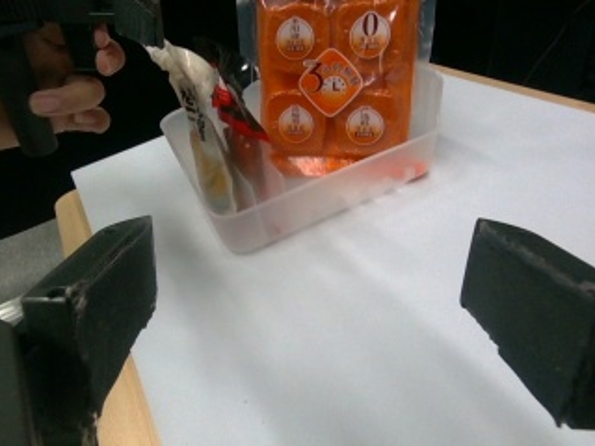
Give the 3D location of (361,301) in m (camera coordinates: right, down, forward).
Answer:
(0.045, 0.057, 0.295)

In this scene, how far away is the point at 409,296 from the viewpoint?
0.293m

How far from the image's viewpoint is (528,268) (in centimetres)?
7.8

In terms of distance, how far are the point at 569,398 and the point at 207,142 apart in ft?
0.945

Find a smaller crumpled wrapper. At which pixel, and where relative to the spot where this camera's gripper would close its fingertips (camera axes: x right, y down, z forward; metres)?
(207, 121), offset (-0.070, -0.084, 0.193)

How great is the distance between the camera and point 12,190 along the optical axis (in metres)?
1.298

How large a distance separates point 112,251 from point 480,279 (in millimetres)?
77

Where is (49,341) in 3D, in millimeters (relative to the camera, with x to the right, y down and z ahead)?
(-37, 18, 58)

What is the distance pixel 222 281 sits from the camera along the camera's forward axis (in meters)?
0.330

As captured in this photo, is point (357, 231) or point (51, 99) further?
point (357, 231)

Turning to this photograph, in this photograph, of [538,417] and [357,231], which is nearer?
[538,417]

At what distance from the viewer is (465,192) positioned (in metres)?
0.372

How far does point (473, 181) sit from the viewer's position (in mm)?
382

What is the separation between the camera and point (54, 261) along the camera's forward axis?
1.443 m

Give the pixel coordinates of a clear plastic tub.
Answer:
[311, 199]

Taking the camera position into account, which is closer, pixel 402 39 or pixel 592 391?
pixel 592 391

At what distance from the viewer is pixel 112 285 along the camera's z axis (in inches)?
2.71

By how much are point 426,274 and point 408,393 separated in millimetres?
95

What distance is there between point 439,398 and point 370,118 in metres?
0.252
